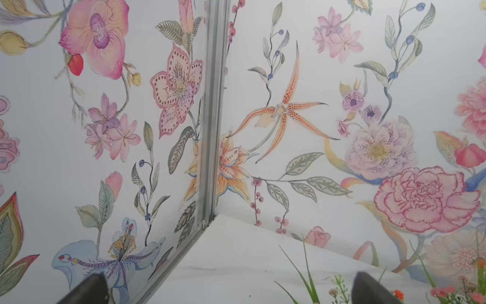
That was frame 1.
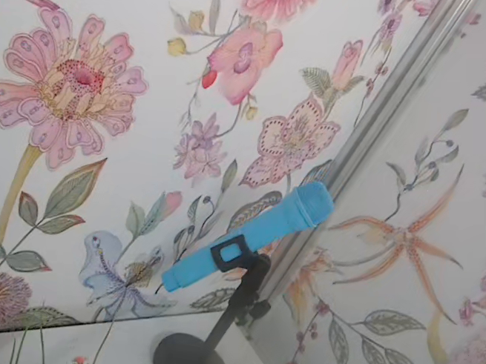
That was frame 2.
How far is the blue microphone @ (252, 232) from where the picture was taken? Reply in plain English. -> From where the picture was taken, the blue microphone @ (252, 232) is about 59.6 centimetres away.
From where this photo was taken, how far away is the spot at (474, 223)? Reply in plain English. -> Measured from the camera, the spot at (474, 223) is 70.5 centimetres away.
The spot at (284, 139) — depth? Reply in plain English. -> In this image, the depth of the spot at (284, 139) is roughly 69.5 centimetres.
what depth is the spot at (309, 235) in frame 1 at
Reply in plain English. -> The estimated depth of the spot at (309, 235) in frame 1 from the camera is 59.3 centimetres.
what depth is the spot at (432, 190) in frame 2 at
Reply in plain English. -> The spot at (432, 190) in frame 2 has a depth from the camera of 74.4 centimetres.
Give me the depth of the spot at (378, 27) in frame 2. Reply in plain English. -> The distance between the lens and the spot at (378, 27) in frame 2 is 68.7 centimetres.
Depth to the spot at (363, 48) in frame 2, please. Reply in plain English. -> From where the picture was taken, the spot at (363, 48) in frame 2 is about 69.2 centimetres away.
